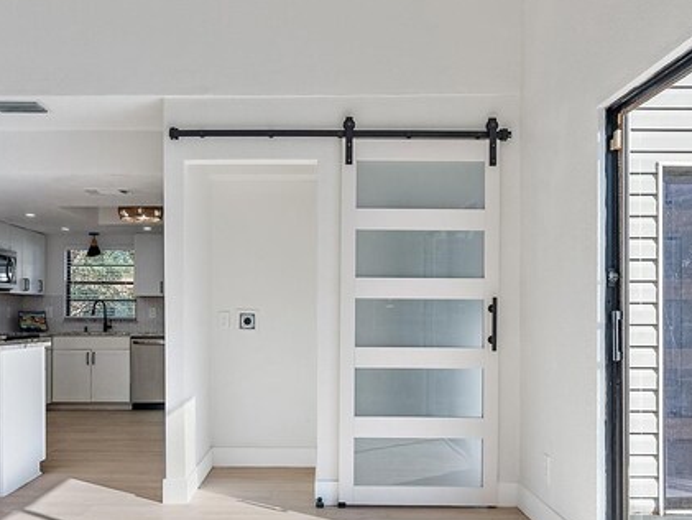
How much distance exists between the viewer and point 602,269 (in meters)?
2.97

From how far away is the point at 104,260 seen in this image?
8839 millimetres

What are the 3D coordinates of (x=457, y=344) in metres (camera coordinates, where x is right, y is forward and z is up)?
(0.65, 4.04, -0.50)

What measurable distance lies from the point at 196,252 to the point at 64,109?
3.99 feet

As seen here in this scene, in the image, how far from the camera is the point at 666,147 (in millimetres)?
2770

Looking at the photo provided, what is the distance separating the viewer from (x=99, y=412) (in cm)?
729

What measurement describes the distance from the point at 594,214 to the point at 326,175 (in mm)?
1587

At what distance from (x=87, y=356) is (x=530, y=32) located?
5.70m

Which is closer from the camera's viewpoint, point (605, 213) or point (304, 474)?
point (605, 213)

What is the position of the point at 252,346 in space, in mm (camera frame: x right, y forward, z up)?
(-682, 4905, -627)

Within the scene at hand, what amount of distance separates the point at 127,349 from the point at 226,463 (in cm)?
307

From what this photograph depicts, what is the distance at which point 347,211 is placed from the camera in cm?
402

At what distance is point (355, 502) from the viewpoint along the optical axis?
12.9 ft

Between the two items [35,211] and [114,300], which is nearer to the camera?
[35,211]

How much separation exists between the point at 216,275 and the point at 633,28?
316cm

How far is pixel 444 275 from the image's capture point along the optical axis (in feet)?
13.3

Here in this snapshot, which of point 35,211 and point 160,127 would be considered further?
point 35,211

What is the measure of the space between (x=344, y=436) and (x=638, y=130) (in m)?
2.23

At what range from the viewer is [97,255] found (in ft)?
28.5

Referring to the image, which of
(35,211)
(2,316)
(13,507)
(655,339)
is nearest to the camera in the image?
(655,339)

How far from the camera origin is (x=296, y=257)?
4961mm

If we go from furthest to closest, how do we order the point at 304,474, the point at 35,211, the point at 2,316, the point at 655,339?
the point at 2,316 → the point at 35,211 → the point at 304,474 → the point at 655,339

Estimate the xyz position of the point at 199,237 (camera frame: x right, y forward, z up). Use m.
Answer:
(-0.97, 4.47, 0.15)
